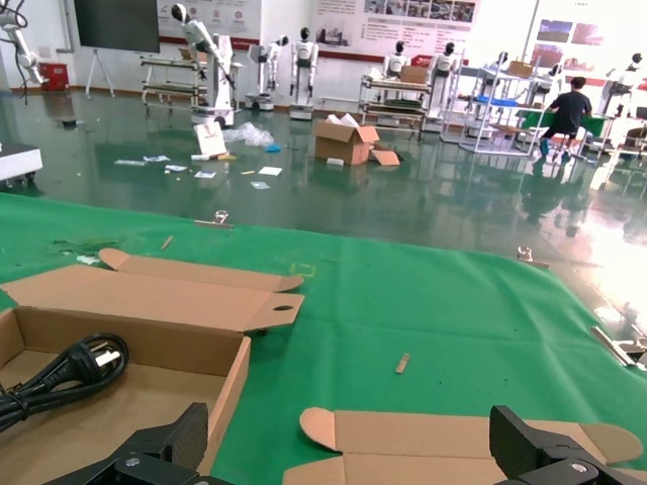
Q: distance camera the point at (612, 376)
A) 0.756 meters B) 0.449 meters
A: B
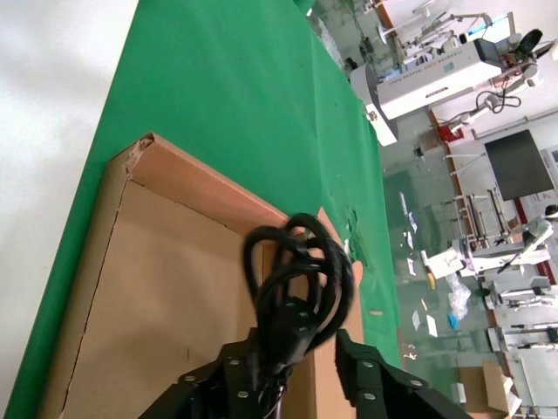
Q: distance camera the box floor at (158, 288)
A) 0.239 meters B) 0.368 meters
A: A
